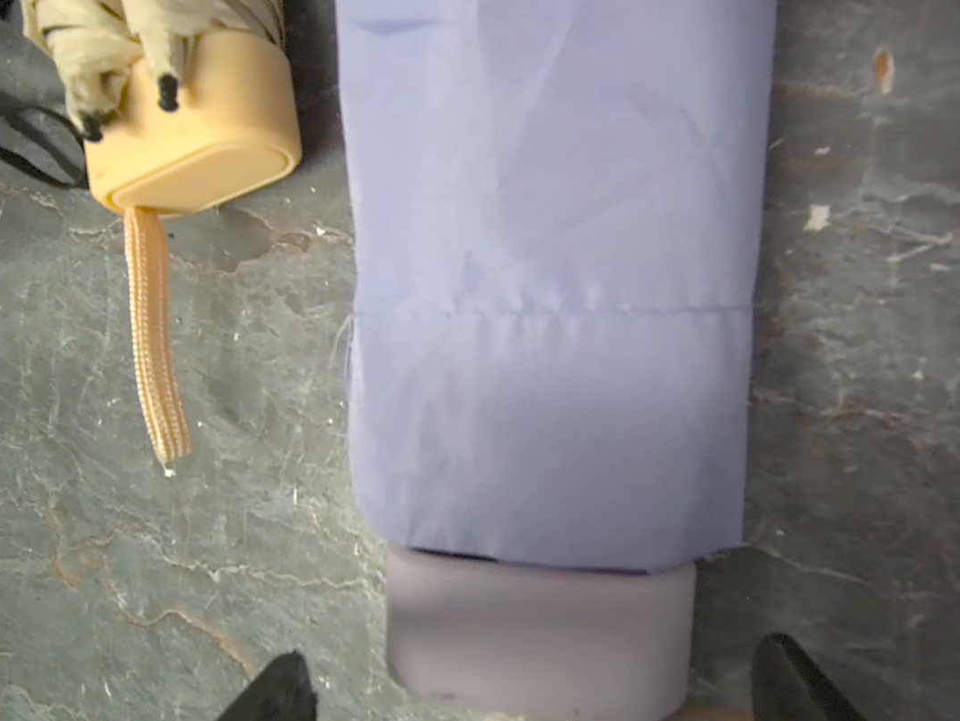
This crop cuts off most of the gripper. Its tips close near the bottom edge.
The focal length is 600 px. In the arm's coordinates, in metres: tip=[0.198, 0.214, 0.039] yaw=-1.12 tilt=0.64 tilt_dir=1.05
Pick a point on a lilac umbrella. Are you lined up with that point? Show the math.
Lilac umbrella: pixel (537, 627)
Going straight down, the gripper lands at: (540, 686)
Gap right in the picture ≈ 0.000 m
Gap up in the picture ≈ 0.009 m
Picture right, in the arm's axes = (cos(yaw), sin(yaw)) = (cos(-1.12), sin(-1.12)) = (0.436, -0.900)
Picture up, in the arm's axes = (-sin(yaw), cos(yaw)) = (0.900, 0.436)
Move = gap right × picture right + gap up × picture up = 0.000 × (0.436, -0.900) + 0.009 × (0.900, 0.436) = (0.008, 0.004) m
New position = tip + move = (0.198, 0.214) + (0.008, 0.004) = (0.206, 0.218) m
Distance to move = √(0.008² + 0.004²) = 0.009 m
Lined up (within 0.02 m)? 0.009 < 0.02, so yes
